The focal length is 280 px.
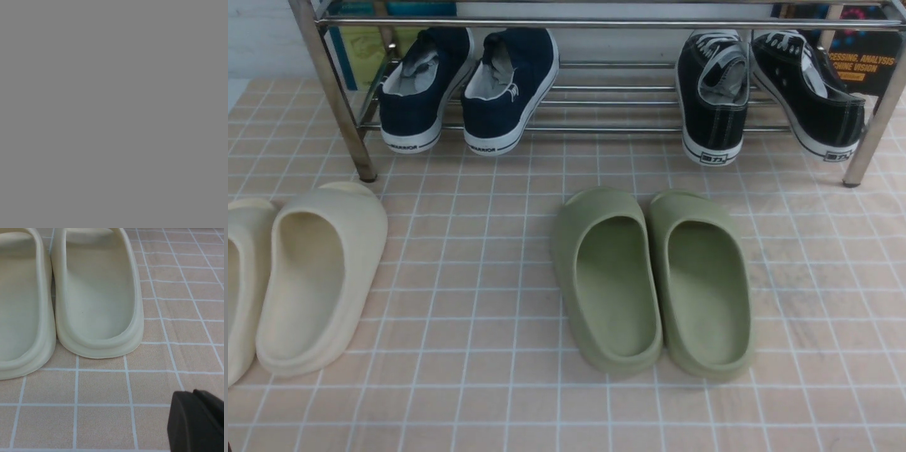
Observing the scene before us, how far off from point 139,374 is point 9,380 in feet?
0.420

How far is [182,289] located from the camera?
16.04 inches

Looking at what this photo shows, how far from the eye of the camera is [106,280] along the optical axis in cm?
35.5

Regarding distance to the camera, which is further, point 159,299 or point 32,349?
point 159,299

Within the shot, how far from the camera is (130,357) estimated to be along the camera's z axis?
300 millimetres

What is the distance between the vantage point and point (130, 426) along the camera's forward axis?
0.240 metres

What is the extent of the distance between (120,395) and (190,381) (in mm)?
73

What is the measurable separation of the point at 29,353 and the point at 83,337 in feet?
0.178

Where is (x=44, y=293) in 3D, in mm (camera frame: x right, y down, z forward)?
(-71, -49, 294)

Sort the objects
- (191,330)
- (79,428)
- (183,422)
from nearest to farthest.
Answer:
(183,422) < (79,428) < (191,330)

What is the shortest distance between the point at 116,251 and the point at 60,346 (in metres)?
0.143

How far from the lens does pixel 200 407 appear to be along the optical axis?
0.104 metres

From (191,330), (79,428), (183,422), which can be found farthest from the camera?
(191,330)

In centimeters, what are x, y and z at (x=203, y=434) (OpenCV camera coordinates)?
(2.8, 2.9, 9.0)

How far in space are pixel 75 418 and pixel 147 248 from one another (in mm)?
356

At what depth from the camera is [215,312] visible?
1.221 feet

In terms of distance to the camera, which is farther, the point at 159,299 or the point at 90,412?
the point at 159,299

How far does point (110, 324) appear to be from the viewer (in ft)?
1.012

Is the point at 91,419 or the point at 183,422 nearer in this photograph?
the point at 183,422

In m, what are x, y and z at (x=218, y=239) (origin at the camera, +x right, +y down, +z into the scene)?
(0.194, -0.185, 0.545)

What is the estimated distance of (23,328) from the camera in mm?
290

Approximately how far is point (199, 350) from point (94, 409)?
0.452 ft

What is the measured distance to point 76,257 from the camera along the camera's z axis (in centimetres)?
37.2
